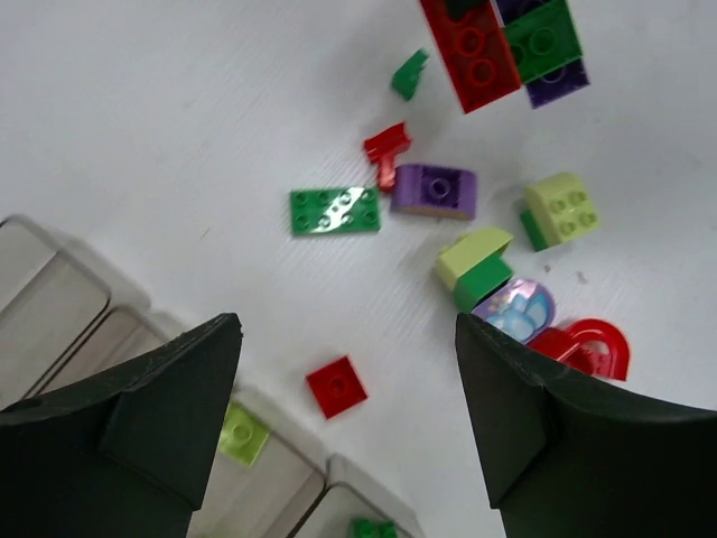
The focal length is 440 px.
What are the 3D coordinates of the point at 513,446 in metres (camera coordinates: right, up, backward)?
(0.033, -0.037, -0.094)

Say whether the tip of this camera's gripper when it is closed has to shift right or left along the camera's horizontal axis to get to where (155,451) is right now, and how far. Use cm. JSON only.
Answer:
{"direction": "left", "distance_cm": 3.7}

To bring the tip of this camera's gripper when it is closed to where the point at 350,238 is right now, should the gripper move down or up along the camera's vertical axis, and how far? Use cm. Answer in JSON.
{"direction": "up", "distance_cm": 4.3}

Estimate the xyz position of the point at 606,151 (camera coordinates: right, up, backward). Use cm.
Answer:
(19.4, 9.7, -34.3)

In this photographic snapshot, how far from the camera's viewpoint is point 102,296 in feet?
0.986

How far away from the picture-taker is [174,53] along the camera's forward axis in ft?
1.069

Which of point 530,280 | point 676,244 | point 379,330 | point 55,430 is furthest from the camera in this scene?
point 676,244

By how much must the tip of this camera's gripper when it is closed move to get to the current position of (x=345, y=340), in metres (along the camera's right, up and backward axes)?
(-0.006, -0.030, -0.161)

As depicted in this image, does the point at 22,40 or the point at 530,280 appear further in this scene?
the point at 22,40

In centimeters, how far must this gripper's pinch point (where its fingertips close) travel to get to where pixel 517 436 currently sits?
7.1

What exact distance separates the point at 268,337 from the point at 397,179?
0.144 m

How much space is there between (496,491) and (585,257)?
27.2 cm

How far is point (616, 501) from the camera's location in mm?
61

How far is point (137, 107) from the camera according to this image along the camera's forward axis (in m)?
0.319

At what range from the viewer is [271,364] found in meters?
0.304

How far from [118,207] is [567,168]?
33.6cm

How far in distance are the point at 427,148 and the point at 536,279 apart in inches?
5.03

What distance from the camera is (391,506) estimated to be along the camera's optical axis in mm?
296

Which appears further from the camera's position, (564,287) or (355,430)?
(564,287)

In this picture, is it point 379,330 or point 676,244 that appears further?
point 676,244

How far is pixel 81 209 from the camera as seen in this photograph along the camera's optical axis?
1.008 feet

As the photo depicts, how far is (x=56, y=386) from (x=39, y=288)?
68mm

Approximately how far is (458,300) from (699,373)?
0.198 m

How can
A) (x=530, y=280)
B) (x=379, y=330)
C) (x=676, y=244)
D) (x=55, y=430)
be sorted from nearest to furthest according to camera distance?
1. (x=55, y=430)
2. (x=530, y=280)
3. (x=379, y=330)
4. (x=676, y=244)

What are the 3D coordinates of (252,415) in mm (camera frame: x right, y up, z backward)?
(-69, -89, -276)

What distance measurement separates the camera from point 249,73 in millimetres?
329

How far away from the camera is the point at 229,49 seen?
330 millimetres
